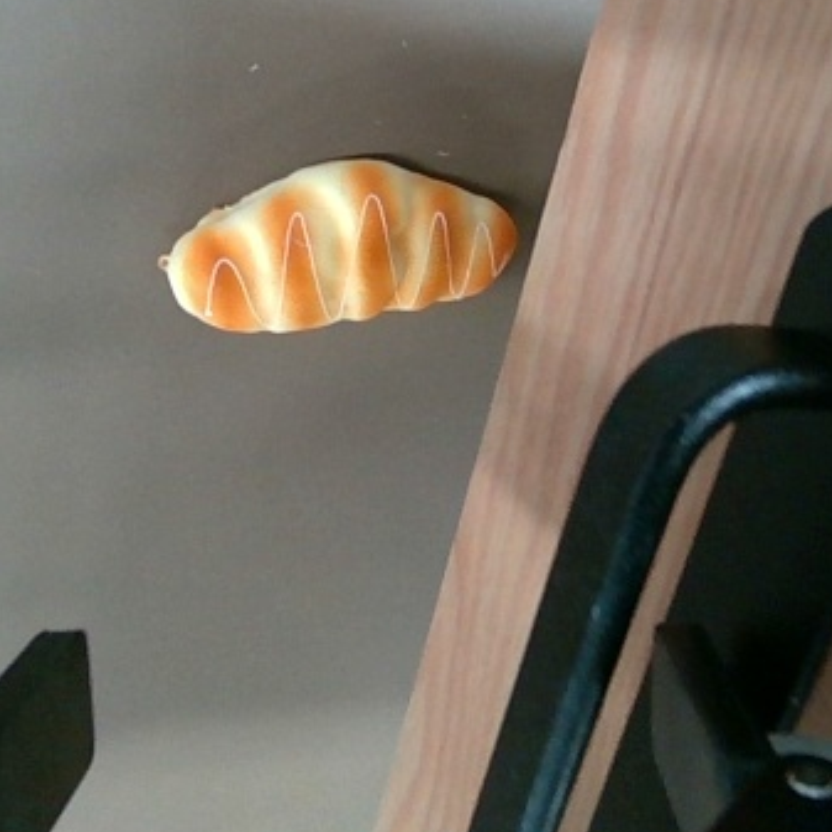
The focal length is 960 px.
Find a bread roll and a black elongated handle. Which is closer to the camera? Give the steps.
Bread roll: at (341, 243), depth ~ 34.6 cm
Black elongated handle: at (690, 598), depth ~ 15.5 cm
Depths: 15.5 < 34.6
Answer: black elongated handle
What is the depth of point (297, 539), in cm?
42.6
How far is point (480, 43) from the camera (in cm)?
37.4
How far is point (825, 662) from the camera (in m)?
0.134
